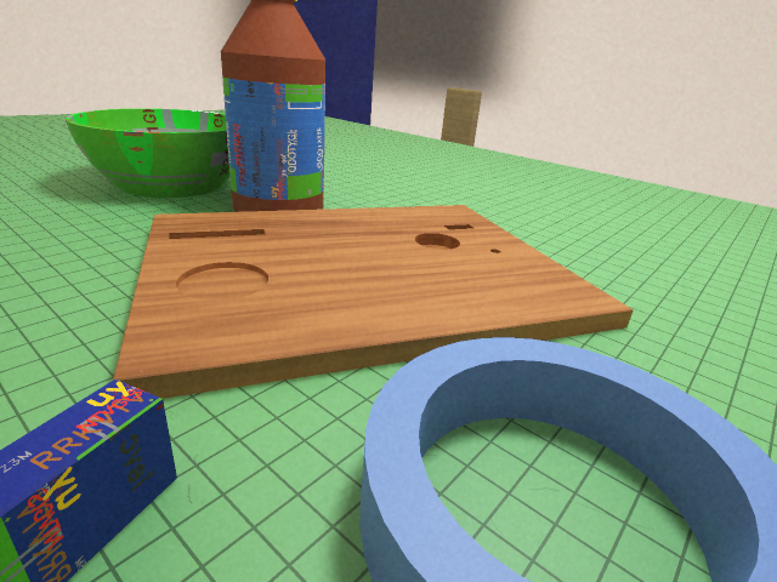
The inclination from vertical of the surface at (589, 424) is 0°.
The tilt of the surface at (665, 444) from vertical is 0°.
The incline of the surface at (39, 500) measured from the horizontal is 90°.
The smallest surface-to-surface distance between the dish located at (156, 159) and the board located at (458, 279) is 5.4 centimetres.
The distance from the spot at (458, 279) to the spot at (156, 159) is 22.4 centimetres.
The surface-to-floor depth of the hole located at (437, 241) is 0.8 centimetres.
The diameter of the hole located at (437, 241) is 2.7 centimetres.
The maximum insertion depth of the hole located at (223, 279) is 0.3 centimetres.
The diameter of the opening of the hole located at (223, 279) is 4.0 centimetres.
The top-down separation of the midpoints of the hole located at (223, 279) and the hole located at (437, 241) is 12.7 centimetres.
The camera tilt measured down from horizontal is 27°.
